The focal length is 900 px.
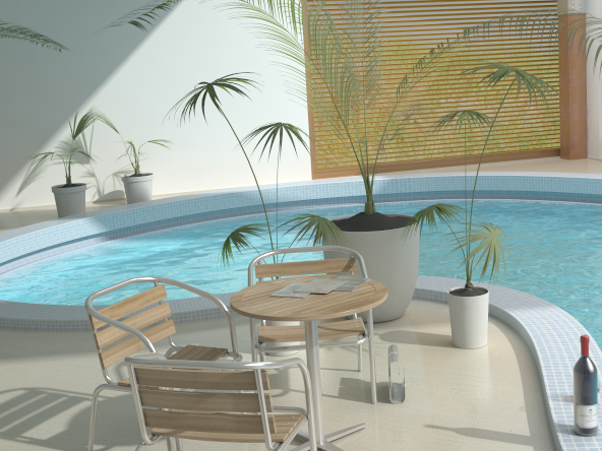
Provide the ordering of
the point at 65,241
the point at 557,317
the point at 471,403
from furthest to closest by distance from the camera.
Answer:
1. the point at 65,241
2. the point at 557,317
3. the point at 471,403

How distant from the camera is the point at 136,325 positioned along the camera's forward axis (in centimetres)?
439

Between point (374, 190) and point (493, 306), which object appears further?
point (374, 190)

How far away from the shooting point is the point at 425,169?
44.2 ft

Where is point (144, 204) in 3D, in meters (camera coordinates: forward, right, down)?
(11.19, -1.91, -0.26)

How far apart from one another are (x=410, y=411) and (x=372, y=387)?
24cm

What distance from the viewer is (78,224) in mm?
10374

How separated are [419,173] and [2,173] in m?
5.70

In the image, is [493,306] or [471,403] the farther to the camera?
[493,306]

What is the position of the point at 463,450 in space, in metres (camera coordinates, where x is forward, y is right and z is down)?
(4.00, 0.72, 1.00)

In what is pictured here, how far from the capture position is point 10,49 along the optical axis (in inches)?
457

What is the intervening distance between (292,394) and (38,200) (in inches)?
316

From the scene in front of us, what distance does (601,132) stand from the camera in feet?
43.3

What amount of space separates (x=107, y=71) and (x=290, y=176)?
2857mm

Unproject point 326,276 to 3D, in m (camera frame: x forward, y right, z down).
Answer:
(4.32, 0.13, 0.24)

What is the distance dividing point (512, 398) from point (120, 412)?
2.01 metres

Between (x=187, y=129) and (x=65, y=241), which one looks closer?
(x=65, y=241)

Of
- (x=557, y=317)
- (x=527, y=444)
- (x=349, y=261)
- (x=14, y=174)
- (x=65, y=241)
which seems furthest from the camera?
(x=14, y=174)

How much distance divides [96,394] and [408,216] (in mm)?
2742

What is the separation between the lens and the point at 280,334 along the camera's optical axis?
467 centimetres

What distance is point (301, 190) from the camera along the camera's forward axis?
12.1 m

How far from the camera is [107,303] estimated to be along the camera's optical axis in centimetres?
797

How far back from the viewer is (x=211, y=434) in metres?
3.51
